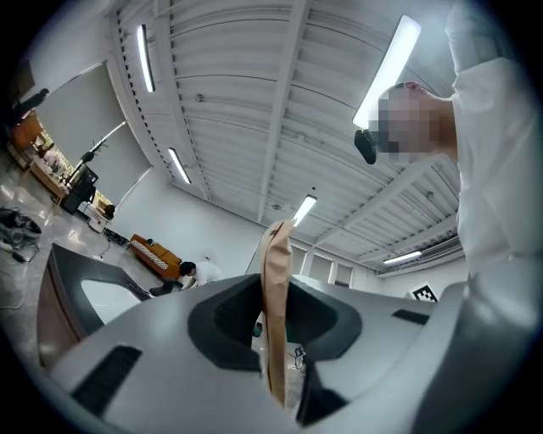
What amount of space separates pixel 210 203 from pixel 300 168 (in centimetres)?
327.9

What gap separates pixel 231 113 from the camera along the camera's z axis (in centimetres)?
156.9

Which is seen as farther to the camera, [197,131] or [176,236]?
[176,236]

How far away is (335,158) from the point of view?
64.69 inches

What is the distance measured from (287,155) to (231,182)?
170.4 centimetres

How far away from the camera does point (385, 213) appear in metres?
2.026

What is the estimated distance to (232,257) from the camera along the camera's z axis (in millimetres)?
3465

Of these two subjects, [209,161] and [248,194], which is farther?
[248,194]

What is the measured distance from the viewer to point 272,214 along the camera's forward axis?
11.937ft

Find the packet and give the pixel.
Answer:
[276,297]

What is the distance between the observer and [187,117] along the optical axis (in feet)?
5.857

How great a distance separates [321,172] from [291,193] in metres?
0.843

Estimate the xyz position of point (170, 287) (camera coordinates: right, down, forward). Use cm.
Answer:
(-49.9, 35.7, 48.2)

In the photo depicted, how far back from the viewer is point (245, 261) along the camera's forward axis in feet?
11.494

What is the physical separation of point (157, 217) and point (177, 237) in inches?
44.03

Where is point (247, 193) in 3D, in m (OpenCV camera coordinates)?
(-0.625, -0.562, 3.230)

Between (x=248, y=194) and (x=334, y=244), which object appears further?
(x=334, y=244)

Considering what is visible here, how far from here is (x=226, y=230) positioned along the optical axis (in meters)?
3.793
